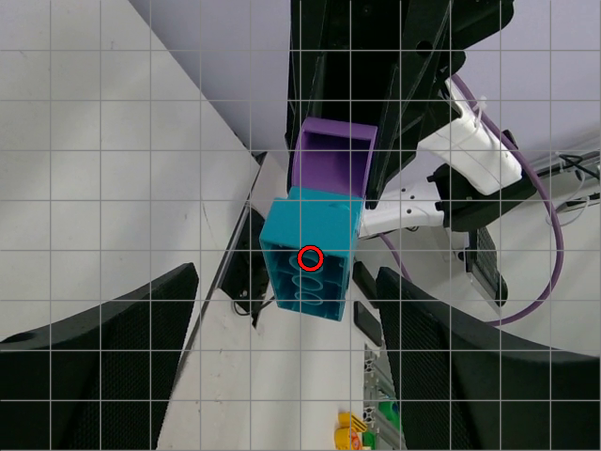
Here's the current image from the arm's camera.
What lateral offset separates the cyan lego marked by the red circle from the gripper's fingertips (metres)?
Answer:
Right by 0.010 m.
